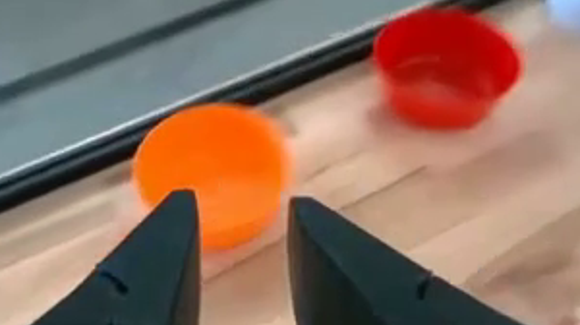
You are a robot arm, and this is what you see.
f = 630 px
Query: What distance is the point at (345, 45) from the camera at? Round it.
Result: Somewhere near 0.61 metres.
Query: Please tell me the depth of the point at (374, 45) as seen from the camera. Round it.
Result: Around 0.61 metres.
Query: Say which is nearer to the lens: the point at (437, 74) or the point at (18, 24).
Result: the point at (437, 74)
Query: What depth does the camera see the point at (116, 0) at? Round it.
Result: It's roughly 2.04 metres from the lens.
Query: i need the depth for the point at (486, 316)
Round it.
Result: I'd say 0.07 metres.
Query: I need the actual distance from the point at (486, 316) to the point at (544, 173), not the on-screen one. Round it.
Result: About 0.49 metres.
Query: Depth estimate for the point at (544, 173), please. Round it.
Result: Close to 0.53 metres.
